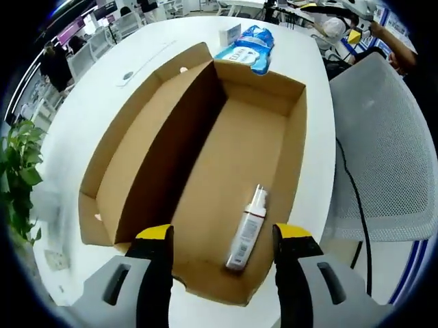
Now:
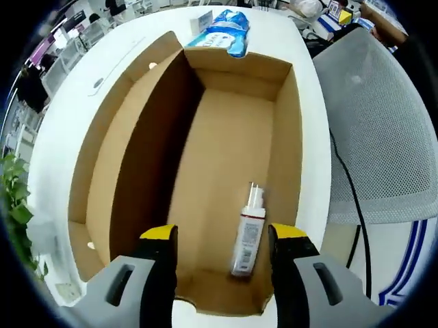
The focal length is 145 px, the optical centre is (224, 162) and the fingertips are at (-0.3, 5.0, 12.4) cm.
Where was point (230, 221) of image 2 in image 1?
[233, 217]
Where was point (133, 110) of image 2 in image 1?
[160, 107]
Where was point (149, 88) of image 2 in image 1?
[179, 91]
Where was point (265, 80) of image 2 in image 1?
[282, 97]
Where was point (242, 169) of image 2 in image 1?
[251, 174]
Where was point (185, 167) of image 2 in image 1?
[200, 166]
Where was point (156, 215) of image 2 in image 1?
[166, 204]
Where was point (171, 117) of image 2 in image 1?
[195, 119]
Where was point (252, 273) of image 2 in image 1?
[244, 267]
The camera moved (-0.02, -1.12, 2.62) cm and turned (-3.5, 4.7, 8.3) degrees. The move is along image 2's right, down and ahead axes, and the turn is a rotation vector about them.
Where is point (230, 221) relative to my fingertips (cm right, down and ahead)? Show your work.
In image 1: (233, 217)
Lens distortion: small
Without the rotation = (233, 217) rotated by (3.5, -4.7, -8.3) degrees = (228, 206)
Shift in y = 206 − 221 = -15 px
Pixels from centre = 206 − 162 = 44 px
Depth = (focal length × move down − pixels from centre × move ahead) / shift = (145 × (-1.12) − 44 × 2.62) / (-15) = (-162.4 − 115.28) / (-15) = -277.68 / (-15) = 18.5 cm
Right of the camera ≈ 0.9 cm
Down from the camera ≈ 8.0 cm
From the fingertips = (right, down, depth) − fingertips = (0.9, 8.0, 18.5) − (-0.3, 5.0, 12.4) = (1.2, 3.0, 6.1) cm
Between the fingers? no
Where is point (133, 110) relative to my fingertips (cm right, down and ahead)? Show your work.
In image 1: (160, 107)
Lens distortion: too large to triangulate
Estimated depth ≈ 13.7 cm
Right of the camera ≈ -10.7 cm
Down from the camera ≈ -6.1 cm
From the fingertips = (right, down, depth) − fingertips = (-10.7, -6.1, 13.7) − (-0.3, 5.0, 12.4) = (-10.4, -11.1, 1.3) cm
Between the fingers? no
